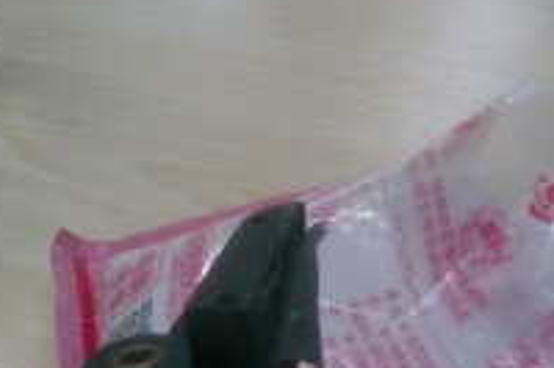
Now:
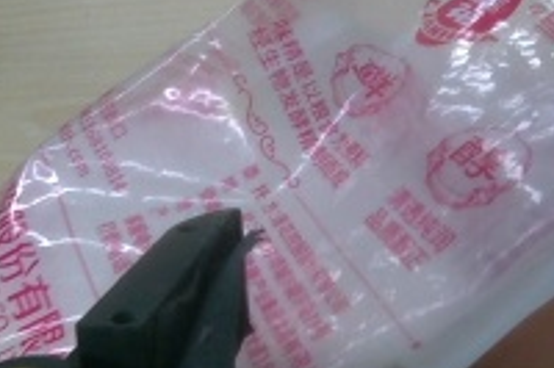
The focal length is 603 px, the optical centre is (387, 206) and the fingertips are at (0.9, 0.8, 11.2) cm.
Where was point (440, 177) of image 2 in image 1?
out of view
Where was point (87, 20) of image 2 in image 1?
[190, 86]
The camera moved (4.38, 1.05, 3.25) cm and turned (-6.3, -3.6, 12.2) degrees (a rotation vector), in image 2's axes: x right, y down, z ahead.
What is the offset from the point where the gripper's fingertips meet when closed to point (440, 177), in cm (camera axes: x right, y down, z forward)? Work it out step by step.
Match in image 1: out of view, so can't triangulate
Depth ≈ 11.6 cm
Right of the camera = (x - centre x) × depth / focal length = (440 - 387) × 11.6 / 603 = 1.0 cm
Down from the camera = (y - centre y) × depth / focal length = (177 - 206) × 11.6 / 603 = -0.6 cm
Offset = (right, down, depth) - fingertips = (1.0, -0.6, 11.6) - (0.9, 0.8, 11.2) = (0.1, -1.4, 0.4) cm
Between the fingers? maybe
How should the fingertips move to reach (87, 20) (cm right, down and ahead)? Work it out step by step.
Match in image 1: (190, 86)
Lens distortion: small
Corrected for the turn = (190, 86) rotated by (6.3, 3.6, -12.2) degrees = (199, 60)
Disparity in x = 199 - 87 = 112 px
Pixels from centre = 199 - 387 = -188 px
Depth = (focal length × move right - pixels from centre × move ahead) / disparity = (603 × 4.38 - (-188) × 3.25) / 112 = (2641.14 - (-611)) / 112 = 3252.14 / 112 = 29.0 cm
Right of the camera ≈ -14.6 cm
Down from the camera ≈ -9.0 cm
Offset = (right, down, depth) - fingertips = (-14.6, -9.0, 29.0) - (0.9, 0.8, 11.2) = (-15.5, -9.8, 17.8) cm
Between the fingers? no
